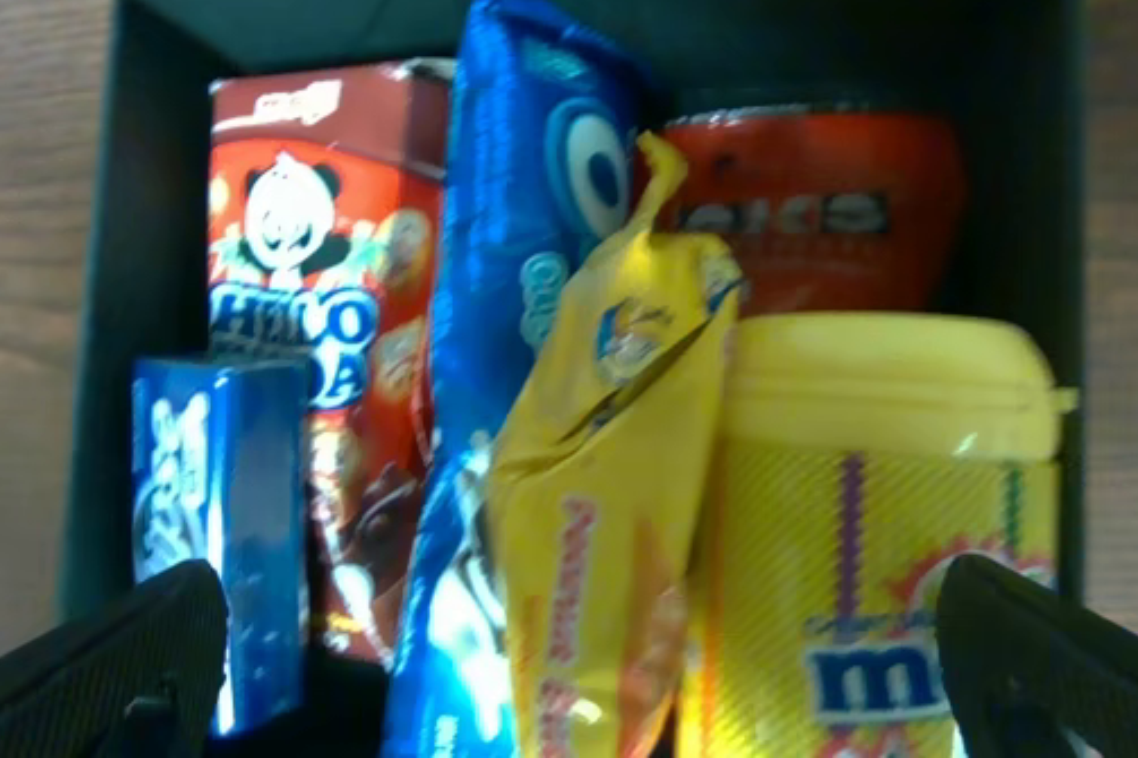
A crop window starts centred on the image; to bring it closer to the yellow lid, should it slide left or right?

right

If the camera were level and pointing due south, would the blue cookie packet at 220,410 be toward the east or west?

east

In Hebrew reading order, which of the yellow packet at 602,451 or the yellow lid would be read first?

the yellow lid

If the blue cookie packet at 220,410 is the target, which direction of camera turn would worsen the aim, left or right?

right

